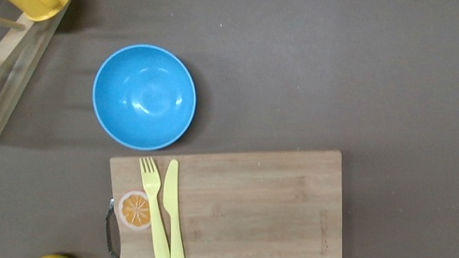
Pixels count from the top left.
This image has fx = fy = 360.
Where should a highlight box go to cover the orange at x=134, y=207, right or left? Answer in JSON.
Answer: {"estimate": "left"}
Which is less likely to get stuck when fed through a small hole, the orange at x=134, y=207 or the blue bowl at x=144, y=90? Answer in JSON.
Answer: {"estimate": "the orange"}
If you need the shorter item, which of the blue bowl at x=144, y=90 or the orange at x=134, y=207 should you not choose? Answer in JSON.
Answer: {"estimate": "the blue bowl"}
